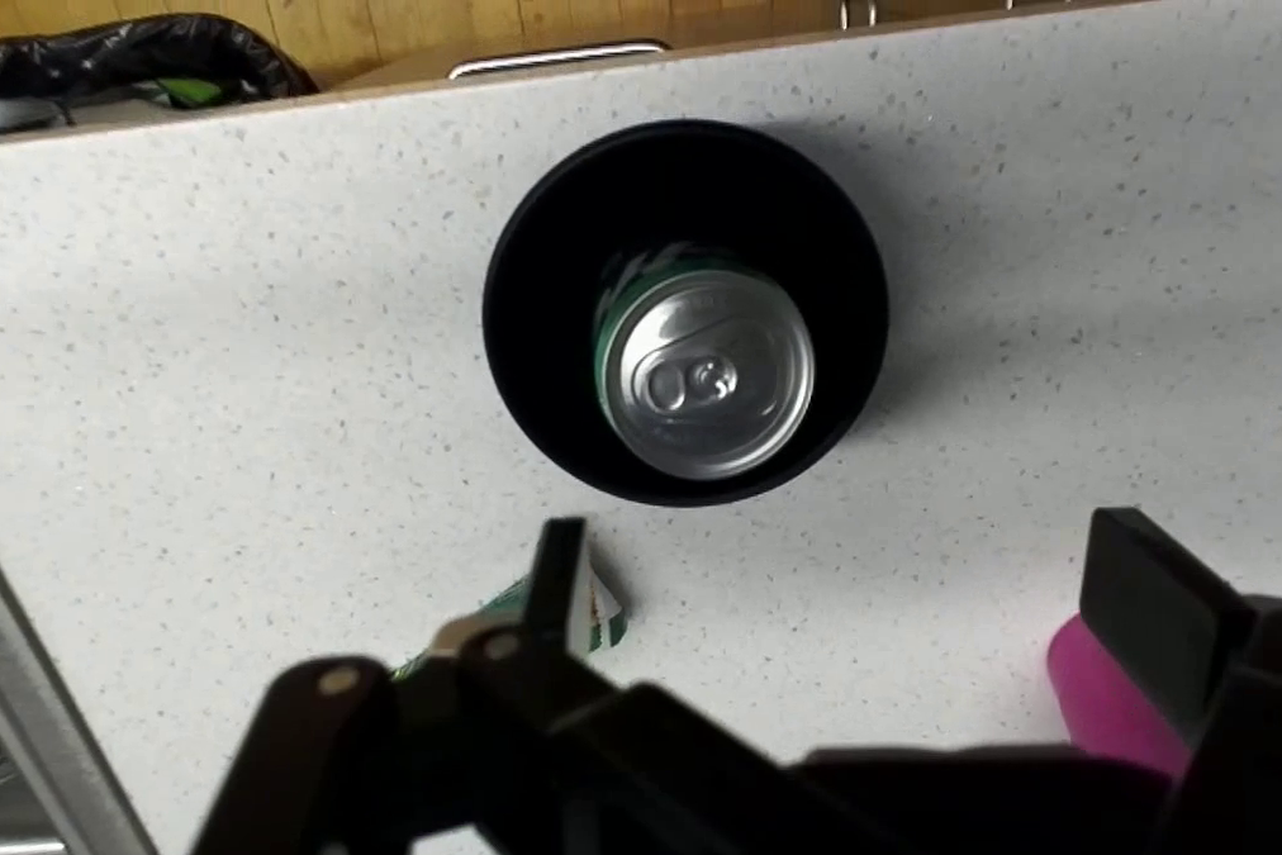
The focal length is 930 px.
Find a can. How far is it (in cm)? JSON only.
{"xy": [710, 375], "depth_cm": 24.2}
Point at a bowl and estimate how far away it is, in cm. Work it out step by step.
Pixel: (541, 293)
Opposite edges: (487, 353), (885, 273)
Span in the image = sqrt((885 - 487)**2 + (353 - 273)**2) = 406 px
True span ~ 12.5 cm
Distance from the camera = focal length * true span / span in the image = 930 * 12.5 / 406 = 28.6 cm
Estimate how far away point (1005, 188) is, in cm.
32.1
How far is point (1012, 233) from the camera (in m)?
0.328
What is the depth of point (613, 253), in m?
0.296
